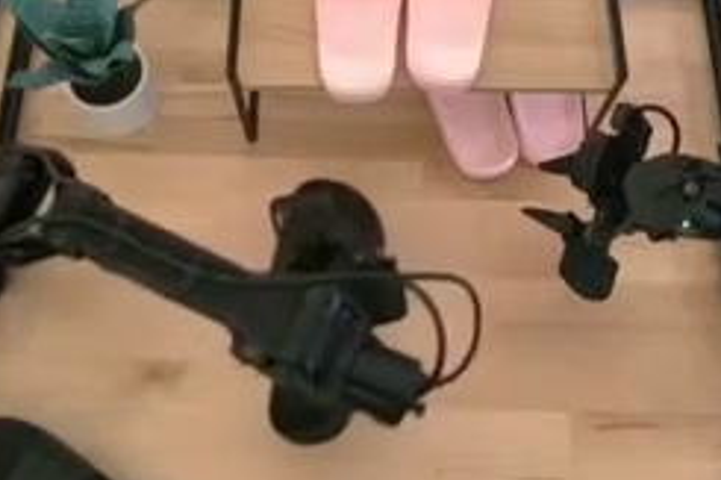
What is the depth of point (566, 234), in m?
0.860
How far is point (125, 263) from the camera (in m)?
0.665
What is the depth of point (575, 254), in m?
0.838
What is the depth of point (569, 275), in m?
0.836
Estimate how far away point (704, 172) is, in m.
0.730
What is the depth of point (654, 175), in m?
0.754
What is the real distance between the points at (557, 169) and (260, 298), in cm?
38.2
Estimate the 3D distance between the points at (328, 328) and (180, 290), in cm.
11.0
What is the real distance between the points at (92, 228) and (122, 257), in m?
0.029
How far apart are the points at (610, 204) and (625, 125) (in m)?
0.115
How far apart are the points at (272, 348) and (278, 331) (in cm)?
1.3
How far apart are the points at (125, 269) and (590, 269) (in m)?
0.409
